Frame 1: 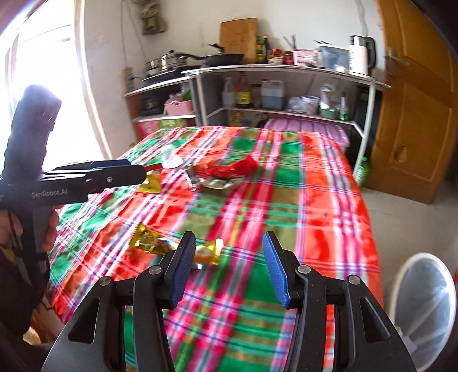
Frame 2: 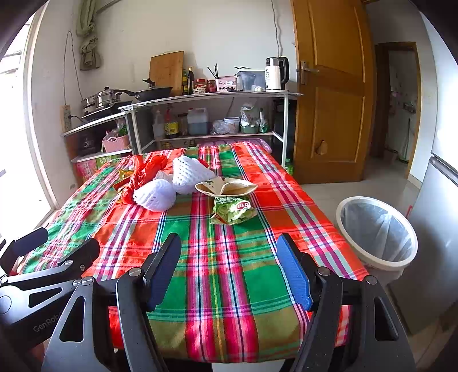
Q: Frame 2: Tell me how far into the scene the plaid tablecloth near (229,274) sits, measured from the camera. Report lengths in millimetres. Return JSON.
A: {"value_mm": 189}
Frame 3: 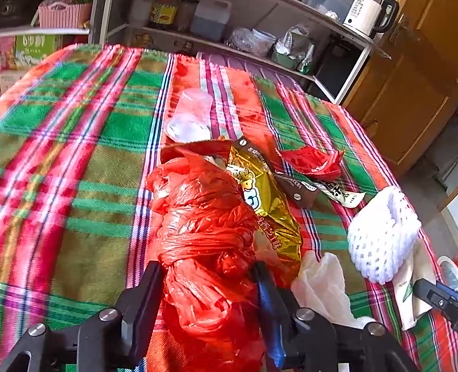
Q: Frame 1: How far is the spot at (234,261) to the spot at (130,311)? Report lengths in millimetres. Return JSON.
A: {"value_mm": 135}
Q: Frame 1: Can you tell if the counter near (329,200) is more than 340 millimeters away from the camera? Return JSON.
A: {"value": false}
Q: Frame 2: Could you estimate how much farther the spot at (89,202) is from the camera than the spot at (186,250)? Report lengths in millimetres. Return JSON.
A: {"value_mm": 103}
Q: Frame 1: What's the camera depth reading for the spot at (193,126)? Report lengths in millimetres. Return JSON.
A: {"value_mm": 1256}
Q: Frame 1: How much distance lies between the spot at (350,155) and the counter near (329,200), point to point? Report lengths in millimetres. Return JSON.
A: {"value_mm": 1142}
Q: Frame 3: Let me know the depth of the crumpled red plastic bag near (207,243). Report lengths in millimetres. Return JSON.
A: {"value_mm": 92}
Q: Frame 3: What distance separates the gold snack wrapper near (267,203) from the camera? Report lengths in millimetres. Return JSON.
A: {"value_mm": 168}
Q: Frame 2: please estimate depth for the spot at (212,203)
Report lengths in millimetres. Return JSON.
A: {"value_mm": 321}
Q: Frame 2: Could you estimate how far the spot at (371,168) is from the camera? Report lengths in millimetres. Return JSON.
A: {"value_mm": 1700}
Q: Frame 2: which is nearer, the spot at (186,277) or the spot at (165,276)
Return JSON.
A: {"value": "spot at (165,276)"}
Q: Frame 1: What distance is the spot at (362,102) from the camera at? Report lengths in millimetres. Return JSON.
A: {"value_mm": 819}
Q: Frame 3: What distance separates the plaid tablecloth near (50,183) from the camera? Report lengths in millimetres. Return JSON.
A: {"value_mm": 142}
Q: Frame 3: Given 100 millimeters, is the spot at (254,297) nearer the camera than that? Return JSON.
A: {"value": true}
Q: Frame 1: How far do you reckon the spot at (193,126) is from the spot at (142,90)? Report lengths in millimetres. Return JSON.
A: {"value_mm": 512}
